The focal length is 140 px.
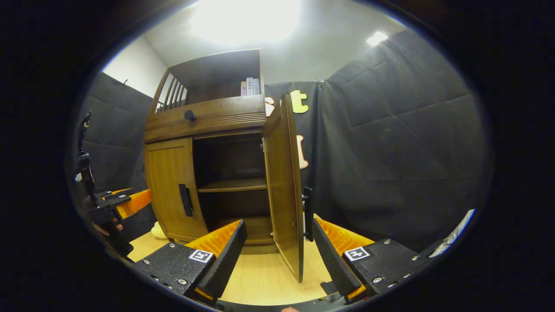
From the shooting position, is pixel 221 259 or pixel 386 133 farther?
pixel 386 133

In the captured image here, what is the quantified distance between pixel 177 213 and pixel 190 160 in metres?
0.262

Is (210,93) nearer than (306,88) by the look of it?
Yes

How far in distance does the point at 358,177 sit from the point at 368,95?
0.566m

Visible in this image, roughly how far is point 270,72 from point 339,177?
1.367 meters

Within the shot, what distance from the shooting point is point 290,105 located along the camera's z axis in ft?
0.685

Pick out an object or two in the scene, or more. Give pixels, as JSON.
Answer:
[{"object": "floor", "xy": [260, 273]}]

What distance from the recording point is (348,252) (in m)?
0.062

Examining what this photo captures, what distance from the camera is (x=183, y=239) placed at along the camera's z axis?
0.411 meters

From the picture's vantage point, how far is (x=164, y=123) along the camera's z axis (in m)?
0.415

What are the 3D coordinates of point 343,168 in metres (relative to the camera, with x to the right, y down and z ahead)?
(0.435, 0.071, 0.858)

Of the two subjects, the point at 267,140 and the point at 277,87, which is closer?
the point at 267,140

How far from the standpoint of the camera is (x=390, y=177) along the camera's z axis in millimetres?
521

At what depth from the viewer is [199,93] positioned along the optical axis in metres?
0.773

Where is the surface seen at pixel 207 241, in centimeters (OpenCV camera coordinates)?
(-6.2, 8.1, 9.1)

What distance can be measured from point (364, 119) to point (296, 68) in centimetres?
112.3

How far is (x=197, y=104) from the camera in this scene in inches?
17.55

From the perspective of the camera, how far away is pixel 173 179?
0.419m
